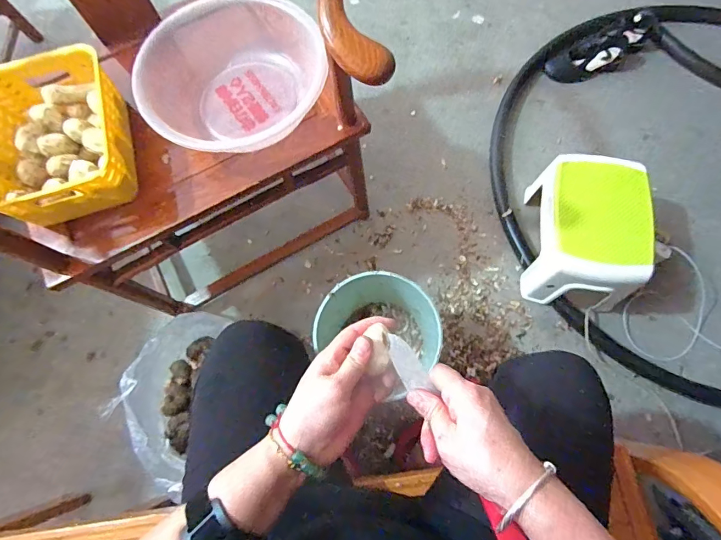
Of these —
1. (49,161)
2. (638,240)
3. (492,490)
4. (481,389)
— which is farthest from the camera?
(638,240)

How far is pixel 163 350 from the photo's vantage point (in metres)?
0.805

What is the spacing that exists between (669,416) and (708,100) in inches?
36.96

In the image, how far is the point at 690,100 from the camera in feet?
3.715

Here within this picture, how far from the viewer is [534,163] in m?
1.058

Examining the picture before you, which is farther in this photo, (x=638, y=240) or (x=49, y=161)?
(x=638, y=240)

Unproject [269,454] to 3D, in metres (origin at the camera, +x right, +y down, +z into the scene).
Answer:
(-0.074, 0.151, 0.344)

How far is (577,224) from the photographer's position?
32.72 inches

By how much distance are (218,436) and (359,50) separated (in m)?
0.510

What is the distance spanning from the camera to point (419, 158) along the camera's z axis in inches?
43.08

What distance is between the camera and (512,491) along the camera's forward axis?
0.284 metres

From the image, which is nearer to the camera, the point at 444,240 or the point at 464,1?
the point at 444,240

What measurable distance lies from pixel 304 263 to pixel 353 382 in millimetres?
667

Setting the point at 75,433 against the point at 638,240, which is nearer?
the point at 638,240

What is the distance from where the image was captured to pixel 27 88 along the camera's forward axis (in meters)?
0.680

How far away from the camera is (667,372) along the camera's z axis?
0.922 m

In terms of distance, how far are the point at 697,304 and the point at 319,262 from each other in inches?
36.04

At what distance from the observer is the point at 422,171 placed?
1.087 metres

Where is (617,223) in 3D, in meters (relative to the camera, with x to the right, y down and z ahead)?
(0.540, -0.099, 0.817)

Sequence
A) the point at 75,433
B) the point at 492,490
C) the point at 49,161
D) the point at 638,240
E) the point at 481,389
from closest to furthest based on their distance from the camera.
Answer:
the point at 492,490 < the point at 481,389 < the point at 49,161 < the point at 638,240 < the point at 75,433

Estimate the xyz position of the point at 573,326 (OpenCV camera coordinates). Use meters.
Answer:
(0.502, 0.130, 0.931)

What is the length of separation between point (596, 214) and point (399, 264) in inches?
17.96

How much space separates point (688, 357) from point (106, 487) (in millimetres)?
1361
